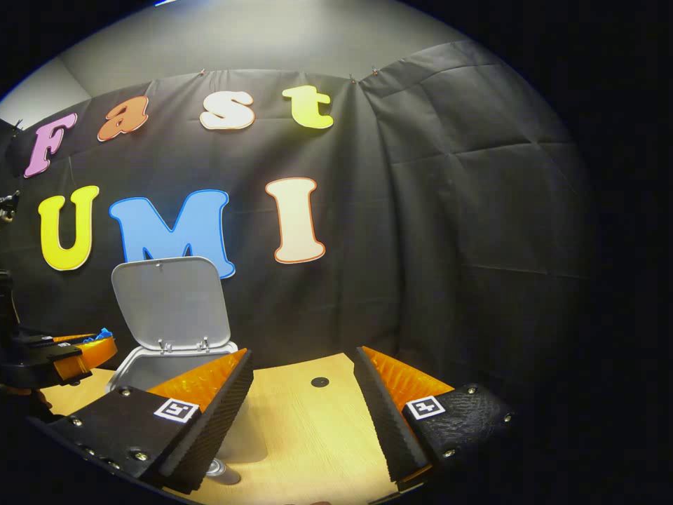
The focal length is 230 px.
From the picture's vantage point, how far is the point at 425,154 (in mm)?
695

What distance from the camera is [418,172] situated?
28.67 inches

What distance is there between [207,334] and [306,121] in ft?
2.659

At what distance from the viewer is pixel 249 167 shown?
1.973 feet

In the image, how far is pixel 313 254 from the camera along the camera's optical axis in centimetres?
70.7

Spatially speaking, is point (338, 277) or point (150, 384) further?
point (338, 277)

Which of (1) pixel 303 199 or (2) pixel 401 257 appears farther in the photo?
(2) pixel 401 257

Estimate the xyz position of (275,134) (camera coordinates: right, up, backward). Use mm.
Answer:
(-190, 452, -635)

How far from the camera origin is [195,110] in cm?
49.2

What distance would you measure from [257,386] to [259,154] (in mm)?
820

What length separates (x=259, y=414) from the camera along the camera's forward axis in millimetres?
413

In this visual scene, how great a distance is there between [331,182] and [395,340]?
739 mm

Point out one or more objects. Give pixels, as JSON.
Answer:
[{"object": "can", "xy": [220, 471]}]

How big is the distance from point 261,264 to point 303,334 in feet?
0.994

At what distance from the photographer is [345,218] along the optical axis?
0.768 meters

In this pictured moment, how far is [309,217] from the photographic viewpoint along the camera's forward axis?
2.294 feet

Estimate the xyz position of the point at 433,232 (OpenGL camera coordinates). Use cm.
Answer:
(33.5, 7.8, -71.7)

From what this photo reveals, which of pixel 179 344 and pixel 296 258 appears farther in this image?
pixel 296 258
